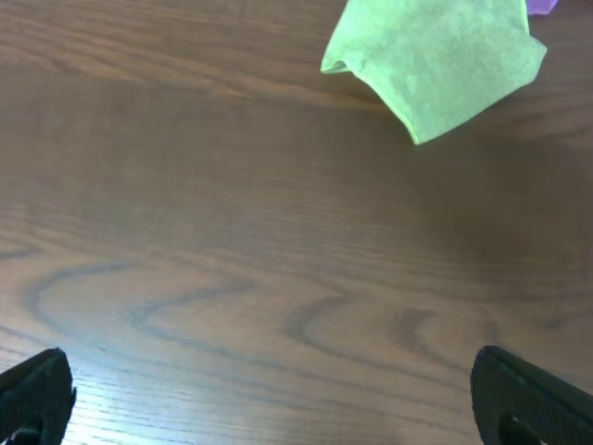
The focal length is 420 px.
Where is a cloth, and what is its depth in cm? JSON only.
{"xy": [443, 52], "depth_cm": 37.1}
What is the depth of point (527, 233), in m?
0.380
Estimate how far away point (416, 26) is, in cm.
38.1
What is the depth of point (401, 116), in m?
0.374
